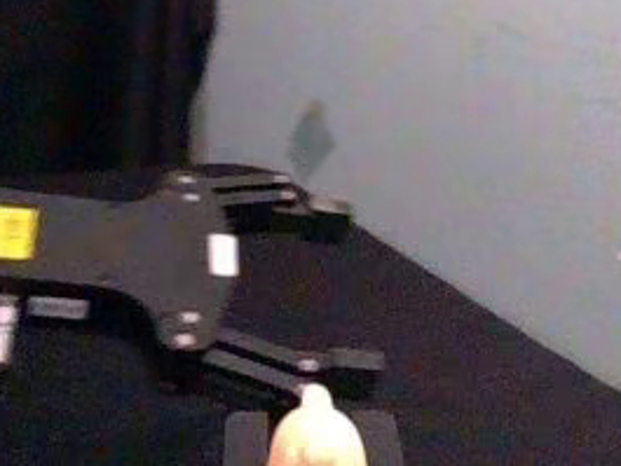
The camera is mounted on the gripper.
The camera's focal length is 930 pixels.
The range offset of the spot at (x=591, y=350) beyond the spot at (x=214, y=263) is 0.24 meters.
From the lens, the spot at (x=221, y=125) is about 0.95 meters away.
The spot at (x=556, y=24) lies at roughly 0.55 meters from the camera.
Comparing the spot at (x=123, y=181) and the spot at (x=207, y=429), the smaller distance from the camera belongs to the spot at (x=207, y=429).
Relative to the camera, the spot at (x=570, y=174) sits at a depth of 0.56 meters.
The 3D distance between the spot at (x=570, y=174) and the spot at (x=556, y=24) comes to 0.09 meters.
